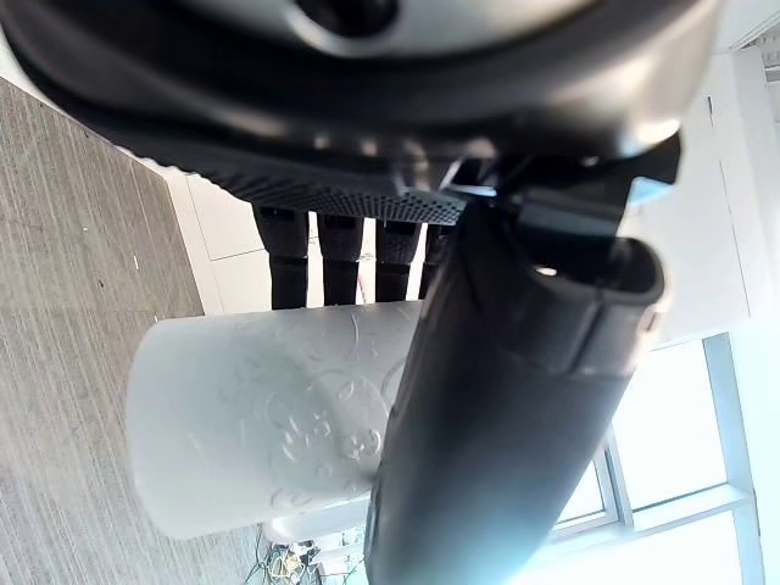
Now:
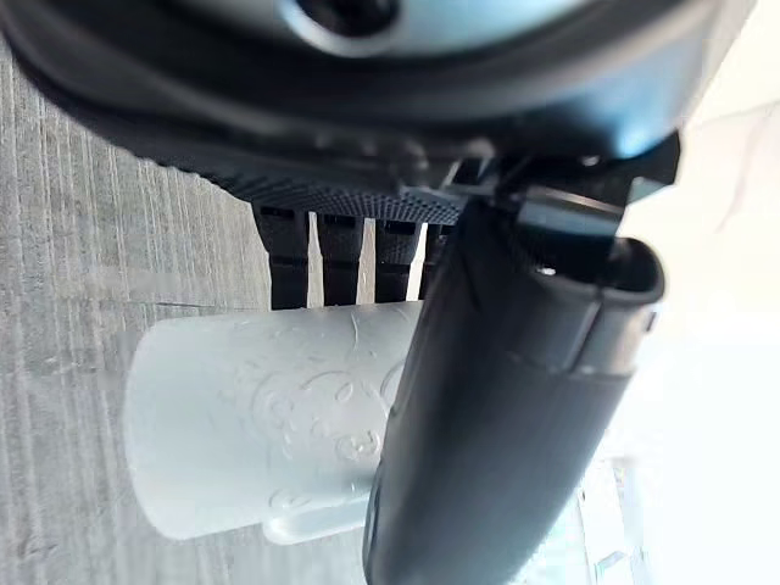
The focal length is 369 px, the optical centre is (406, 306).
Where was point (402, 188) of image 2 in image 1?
on the gripper
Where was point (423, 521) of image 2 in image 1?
on the gripper
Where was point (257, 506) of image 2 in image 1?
moved
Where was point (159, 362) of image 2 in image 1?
moved
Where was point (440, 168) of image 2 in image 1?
on the gripper
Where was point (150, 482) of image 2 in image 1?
moved
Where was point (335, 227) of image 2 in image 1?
on the gripper
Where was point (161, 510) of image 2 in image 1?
moved
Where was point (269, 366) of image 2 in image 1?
moved
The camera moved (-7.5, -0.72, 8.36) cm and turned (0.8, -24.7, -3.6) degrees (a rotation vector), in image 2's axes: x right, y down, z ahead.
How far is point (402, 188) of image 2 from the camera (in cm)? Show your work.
In image 1: it moves with the camera, so can't triangulate
Estimated depth ≈ 5.7 cm
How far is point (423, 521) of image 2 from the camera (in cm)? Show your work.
In image 1: it moves with the camera, so can't triangulate
Estimated depth ≈ 6.7 cm
